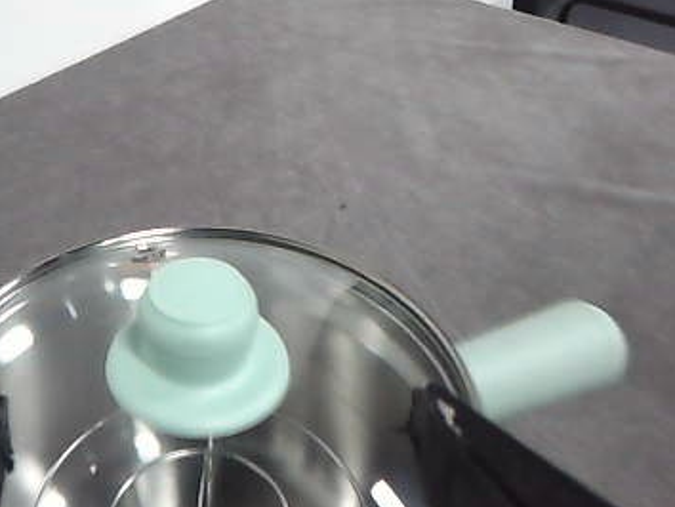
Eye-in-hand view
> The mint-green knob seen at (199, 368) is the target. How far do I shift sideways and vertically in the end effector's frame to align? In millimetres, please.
left 4, down 43
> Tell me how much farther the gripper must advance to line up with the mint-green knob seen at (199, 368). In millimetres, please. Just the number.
85
